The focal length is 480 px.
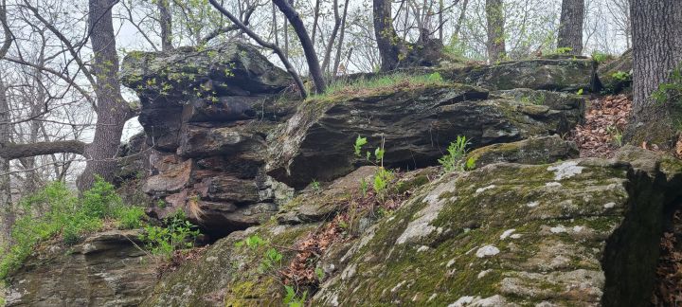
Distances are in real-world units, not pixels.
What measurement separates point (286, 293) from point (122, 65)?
352 inches

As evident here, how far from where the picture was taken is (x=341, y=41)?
538 inches

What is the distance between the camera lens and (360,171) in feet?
21.1

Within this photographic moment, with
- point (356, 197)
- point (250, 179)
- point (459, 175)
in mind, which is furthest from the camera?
point (250, 179)

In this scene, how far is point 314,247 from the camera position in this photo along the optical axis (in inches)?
191

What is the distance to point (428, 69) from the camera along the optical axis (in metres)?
10.6

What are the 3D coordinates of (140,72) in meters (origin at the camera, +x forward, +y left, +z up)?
(10.90, 4.59, 1.86)

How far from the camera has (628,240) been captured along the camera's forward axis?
2578 millimetres

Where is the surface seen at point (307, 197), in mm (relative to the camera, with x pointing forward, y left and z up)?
(6324, 447, -586)

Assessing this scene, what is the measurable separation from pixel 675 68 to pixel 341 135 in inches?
175

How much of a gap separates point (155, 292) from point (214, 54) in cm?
537

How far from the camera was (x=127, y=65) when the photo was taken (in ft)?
36.6

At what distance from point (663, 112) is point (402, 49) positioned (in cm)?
622

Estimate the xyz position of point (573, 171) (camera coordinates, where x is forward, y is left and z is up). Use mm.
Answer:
(2928, -1432, -114)

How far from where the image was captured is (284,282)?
176 inches

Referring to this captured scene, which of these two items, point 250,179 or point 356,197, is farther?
point 250,179

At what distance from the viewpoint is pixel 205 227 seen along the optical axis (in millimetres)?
9352

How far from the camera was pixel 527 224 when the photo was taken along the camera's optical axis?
259cm

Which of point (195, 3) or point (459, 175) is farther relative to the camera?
point (195, 3)

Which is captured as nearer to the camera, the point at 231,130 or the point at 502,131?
the point at 502,131

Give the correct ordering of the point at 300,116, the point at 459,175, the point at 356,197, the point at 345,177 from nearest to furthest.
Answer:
the point at 459,175 → the point at 356,197 → the point at 345,177 → the point at 300,116

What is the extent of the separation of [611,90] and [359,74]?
5197 mm

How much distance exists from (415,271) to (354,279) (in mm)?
661
